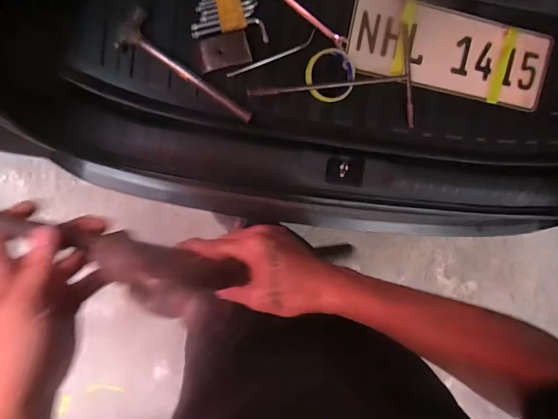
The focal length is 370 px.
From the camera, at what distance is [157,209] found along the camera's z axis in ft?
4.276

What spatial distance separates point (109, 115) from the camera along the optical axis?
660 millimetres

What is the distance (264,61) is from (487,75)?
1.364ft

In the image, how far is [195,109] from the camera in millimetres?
644

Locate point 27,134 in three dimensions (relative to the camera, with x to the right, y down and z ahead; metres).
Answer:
(-0.400, -0.119, 0.586)

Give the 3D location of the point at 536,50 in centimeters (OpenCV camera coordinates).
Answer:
(47.8, -29.6, 69.2)

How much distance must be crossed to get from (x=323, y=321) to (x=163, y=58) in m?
0.469

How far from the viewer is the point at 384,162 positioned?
75.6 cm

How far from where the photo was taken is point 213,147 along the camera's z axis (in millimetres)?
736

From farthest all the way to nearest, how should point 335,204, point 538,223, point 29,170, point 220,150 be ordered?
point 29,170 > point 538,223 > point 335,204 > point 220,150

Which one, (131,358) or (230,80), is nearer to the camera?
(230,80)

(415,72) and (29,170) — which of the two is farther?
(29,170)

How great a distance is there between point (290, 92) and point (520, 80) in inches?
17.46

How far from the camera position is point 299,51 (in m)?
0.649

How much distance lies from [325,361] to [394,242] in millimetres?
960

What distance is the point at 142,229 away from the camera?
1.307m

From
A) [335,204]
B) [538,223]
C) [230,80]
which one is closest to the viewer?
[230,80]

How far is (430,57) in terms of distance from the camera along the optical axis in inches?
26.24

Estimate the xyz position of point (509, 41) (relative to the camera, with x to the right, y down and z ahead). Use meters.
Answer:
(0.423, -0.308, 0.685)

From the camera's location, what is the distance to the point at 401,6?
64.2 cm

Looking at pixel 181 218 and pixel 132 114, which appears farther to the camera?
pixel 181 218

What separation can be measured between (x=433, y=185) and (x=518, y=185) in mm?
191

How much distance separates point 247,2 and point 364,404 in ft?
2.029
